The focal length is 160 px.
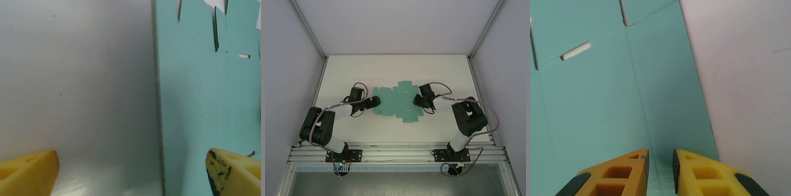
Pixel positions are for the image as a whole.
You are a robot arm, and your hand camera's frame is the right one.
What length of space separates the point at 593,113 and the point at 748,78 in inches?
4.08

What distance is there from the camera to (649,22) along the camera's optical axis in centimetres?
9.7

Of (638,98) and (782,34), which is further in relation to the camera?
(638,98)

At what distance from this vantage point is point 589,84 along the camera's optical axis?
118 mm

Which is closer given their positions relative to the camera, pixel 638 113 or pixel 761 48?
pixel 761 48

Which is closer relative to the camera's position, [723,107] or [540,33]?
[723,107]

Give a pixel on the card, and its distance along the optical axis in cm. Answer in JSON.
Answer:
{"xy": [603, 101], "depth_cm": 11.3}

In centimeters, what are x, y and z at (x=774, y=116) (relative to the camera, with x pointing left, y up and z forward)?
(-5.3, -0.9, 7.4)

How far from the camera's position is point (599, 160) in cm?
11.6

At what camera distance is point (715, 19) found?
84 millimetres

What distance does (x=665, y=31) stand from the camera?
0.305ft

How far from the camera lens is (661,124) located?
3.74 inches

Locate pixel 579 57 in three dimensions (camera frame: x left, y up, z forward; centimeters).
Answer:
(6.4, 3.1, 12.2)

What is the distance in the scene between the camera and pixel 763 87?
7.6 cm

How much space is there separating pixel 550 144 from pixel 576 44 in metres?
0.090

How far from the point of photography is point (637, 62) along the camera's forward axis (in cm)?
10.1
